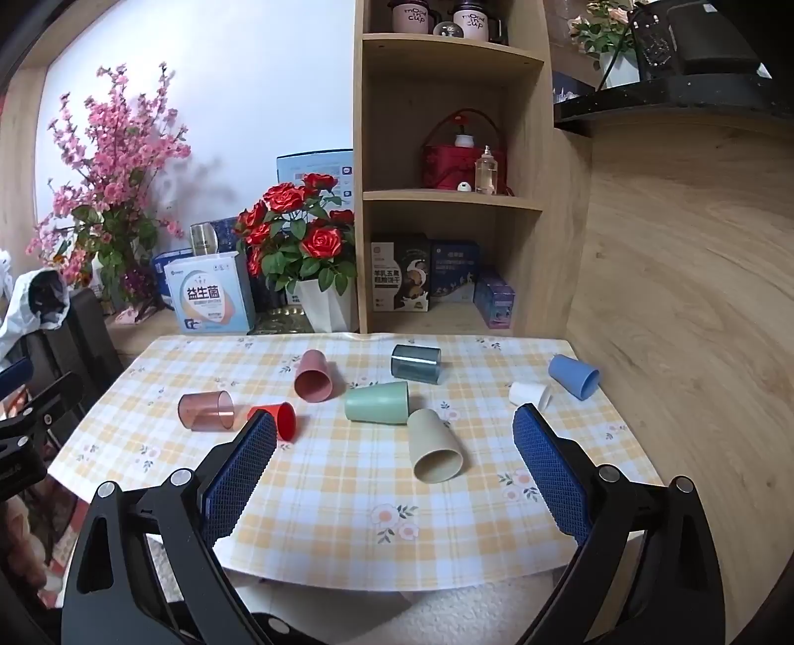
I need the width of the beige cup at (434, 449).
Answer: 6.8 cm
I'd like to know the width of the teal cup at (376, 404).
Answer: 6.4 cm
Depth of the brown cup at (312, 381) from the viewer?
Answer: 59.1 cm
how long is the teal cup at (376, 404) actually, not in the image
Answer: 10.5 cm
